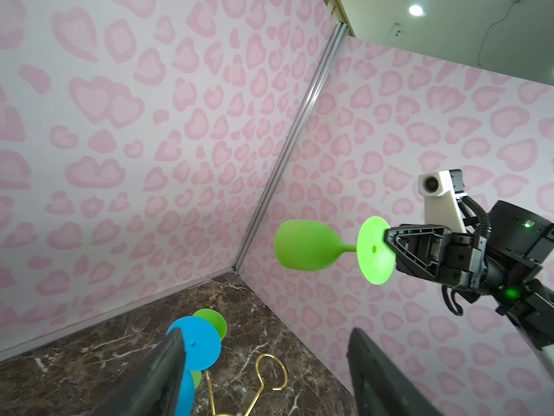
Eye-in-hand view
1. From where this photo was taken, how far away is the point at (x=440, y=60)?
The camera is separated from the point at (x=440, y=60) by 684 mm.
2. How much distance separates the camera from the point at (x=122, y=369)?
The distance from the camera to the point at (x=122, y=369) is 505 mm.
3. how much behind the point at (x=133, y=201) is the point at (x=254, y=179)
The depth gap between the point at (x=133, y=201) and the farther point at (x=254, y=179) is 337 mm.
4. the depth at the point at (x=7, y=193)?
From the viewpoint of this photo, the point at (x=7, y=193) is 347 mm away.
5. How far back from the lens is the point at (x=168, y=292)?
The z-distance from the camera to the point at (x=168, y=292) is 739 mm.
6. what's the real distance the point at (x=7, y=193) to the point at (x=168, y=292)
The distance from the point at (x=7, y=193) to the point at (x=168, y=292) is 487 mm.
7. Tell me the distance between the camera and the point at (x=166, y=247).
The depth of the point at (x=166, y=247) is 674 mm.
